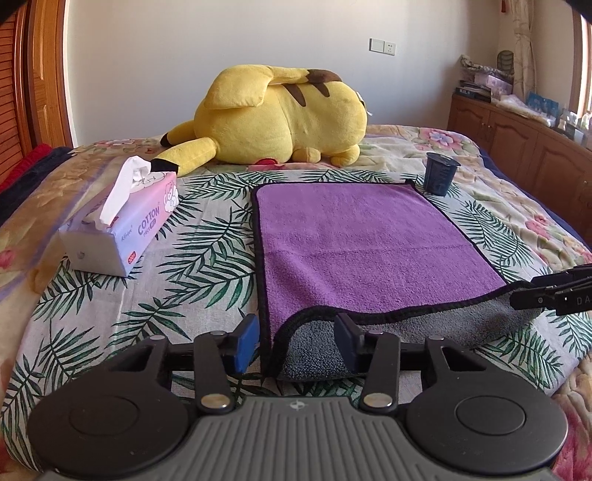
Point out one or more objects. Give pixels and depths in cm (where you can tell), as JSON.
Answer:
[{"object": "cup", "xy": [440, 178], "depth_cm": 42.1}, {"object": "towel", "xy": [362, 241], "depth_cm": 29.8}, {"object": "yellow toy", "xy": [281, 118], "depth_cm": 50.2}, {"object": "bed", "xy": [31, 253]}, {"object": "tissue box", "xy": [122, 226], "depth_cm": 21.7}]

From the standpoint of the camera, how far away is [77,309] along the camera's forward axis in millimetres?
193

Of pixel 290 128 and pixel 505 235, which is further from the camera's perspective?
pixel 290 128

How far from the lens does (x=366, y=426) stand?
51mm

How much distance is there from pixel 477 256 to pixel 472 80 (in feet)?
5.730

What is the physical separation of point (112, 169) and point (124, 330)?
18.57 inches

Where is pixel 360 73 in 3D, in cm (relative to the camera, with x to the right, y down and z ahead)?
(35.2, -105.1, 130.0)

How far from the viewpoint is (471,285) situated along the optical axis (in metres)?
0.248

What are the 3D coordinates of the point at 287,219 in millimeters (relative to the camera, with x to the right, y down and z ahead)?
(-13, -43, 324)

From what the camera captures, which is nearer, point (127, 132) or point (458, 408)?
point (458, 408)

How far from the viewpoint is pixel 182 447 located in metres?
0.042

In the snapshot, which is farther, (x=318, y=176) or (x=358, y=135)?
(x=358, y=135)

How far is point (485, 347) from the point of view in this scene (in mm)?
189

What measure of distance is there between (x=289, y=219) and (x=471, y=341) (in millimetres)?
235

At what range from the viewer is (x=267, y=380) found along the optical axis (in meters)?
0.170

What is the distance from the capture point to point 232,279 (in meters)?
0.238

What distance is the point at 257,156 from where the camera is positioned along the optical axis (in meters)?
0.510

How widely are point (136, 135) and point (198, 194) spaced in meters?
1.369
